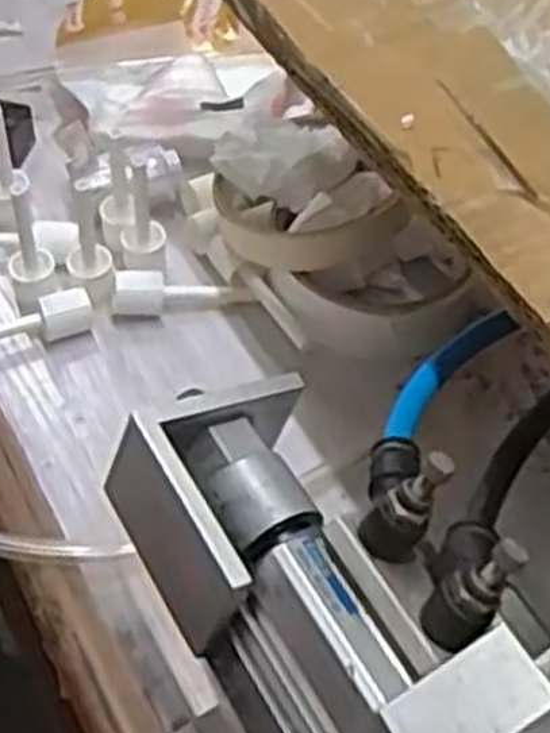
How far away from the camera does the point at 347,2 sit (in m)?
0.35

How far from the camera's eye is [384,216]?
1.385ft

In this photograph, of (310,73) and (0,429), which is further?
(0,429)

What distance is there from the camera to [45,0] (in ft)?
1.91

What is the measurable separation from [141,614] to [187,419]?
88 millimetres

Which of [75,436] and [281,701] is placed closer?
[281,701]

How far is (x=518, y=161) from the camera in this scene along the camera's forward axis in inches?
12.32

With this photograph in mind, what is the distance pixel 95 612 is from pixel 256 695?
9.3 cm

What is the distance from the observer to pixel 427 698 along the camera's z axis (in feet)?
0.86

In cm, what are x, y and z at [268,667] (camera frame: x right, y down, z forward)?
(-0.3, 7.8, 29.8)

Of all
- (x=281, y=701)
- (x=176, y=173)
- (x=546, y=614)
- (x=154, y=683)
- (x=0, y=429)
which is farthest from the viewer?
(x=176, y=173)

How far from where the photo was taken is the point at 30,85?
1.695 feet

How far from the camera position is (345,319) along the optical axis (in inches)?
16.91

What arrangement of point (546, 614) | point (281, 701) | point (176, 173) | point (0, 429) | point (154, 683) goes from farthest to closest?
point (176, 173), point (0, 429), point (154, 683), point (546, 614), point (281, 701)

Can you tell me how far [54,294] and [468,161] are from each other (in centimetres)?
19.2

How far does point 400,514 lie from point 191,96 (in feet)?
0.84

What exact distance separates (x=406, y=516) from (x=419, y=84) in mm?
134

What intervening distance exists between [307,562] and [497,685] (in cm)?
5.4

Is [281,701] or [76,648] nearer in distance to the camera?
[281,701]

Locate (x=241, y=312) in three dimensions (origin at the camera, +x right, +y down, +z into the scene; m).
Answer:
(-0.014, -0.023, 0.456)

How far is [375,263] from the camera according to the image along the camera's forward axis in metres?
0.47

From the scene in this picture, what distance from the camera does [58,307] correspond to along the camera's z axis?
435mm

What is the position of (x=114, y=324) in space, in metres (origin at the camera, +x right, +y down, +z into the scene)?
(-0.067, -0.017, 0.448)
